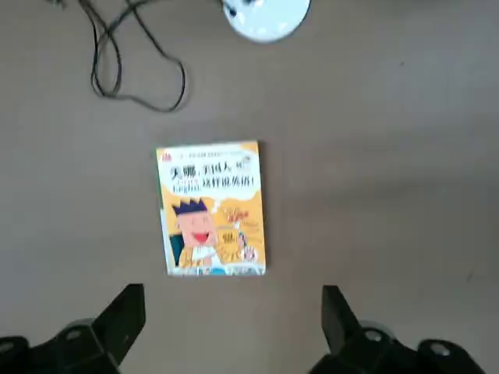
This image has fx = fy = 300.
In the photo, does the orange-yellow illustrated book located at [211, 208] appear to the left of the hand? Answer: yes
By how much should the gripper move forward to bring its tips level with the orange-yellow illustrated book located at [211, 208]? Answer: 37.0 cm
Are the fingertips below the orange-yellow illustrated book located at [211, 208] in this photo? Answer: yes
